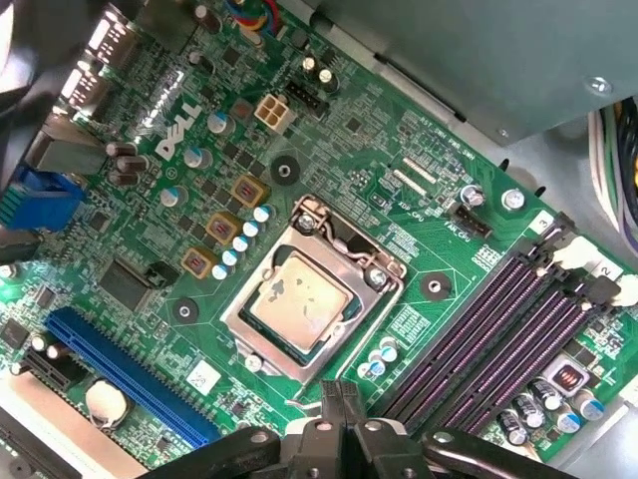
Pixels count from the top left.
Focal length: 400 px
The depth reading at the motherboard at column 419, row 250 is 15 cm.
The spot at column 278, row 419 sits 17 cm from the camera.
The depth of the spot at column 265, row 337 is 16 cm.
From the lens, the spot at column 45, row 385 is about 18 cm away.
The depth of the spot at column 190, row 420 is 17 cm.
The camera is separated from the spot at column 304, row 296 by 15 cm.
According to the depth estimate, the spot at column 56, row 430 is 17 cm from the camera.
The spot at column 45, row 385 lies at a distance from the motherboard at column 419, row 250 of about 18 cm.
